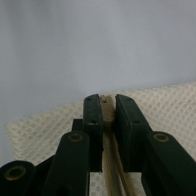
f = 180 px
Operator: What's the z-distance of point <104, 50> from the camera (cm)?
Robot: 15.1 cm.
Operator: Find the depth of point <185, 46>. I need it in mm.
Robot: The depth is 153 mm.
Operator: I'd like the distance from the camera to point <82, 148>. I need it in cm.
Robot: 6.3 cm from the camera.
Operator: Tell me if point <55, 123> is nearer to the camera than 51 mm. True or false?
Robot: False.
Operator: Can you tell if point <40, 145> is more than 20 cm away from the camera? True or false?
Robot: False.
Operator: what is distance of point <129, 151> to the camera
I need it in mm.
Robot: About 74 mm.
